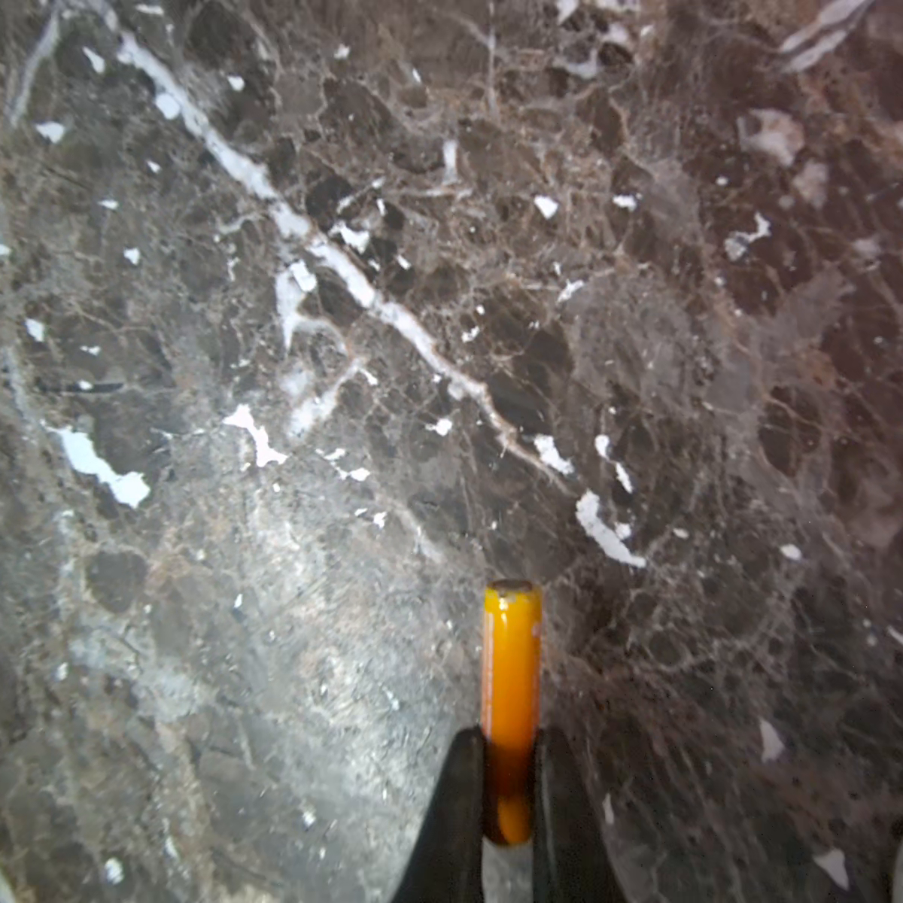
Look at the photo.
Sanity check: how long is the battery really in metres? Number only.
0.044
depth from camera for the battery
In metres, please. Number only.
0.084
